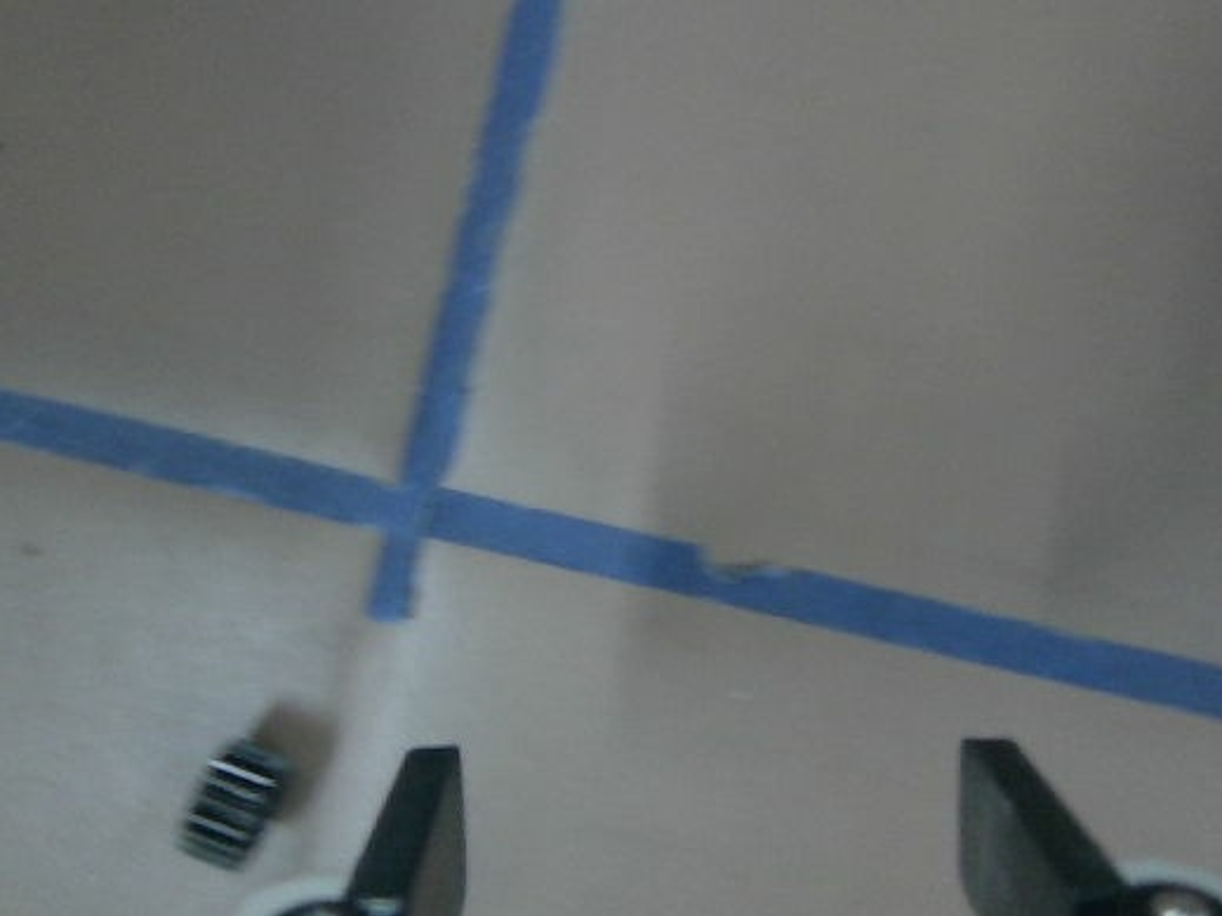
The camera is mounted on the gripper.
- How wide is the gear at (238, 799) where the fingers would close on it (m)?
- 0.014 meters.
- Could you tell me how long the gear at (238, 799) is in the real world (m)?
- 0.025 meters.
